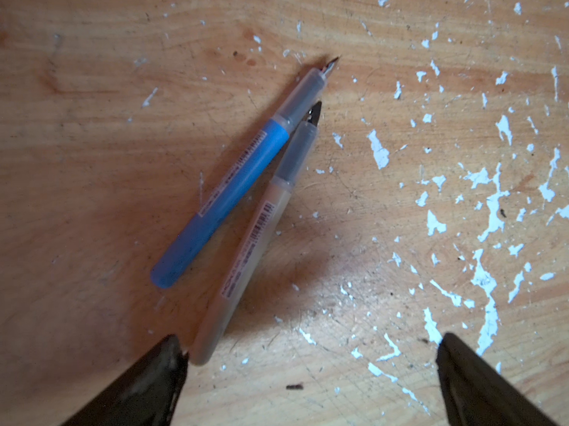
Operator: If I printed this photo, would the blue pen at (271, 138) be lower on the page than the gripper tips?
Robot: No
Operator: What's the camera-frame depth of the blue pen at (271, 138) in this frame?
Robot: About 0.113 metres
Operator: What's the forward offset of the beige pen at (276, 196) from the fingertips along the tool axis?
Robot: About 0.042 metres
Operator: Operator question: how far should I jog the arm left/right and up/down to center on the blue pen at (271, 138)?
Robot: 0.014 metres left, 0.059 metres up
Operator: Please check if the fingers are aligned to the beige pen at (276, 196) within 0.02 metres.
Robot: No
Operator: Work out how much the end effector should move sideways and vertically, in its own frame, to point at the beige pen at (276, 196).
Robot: 0.012 metres left, 0.037 metres up
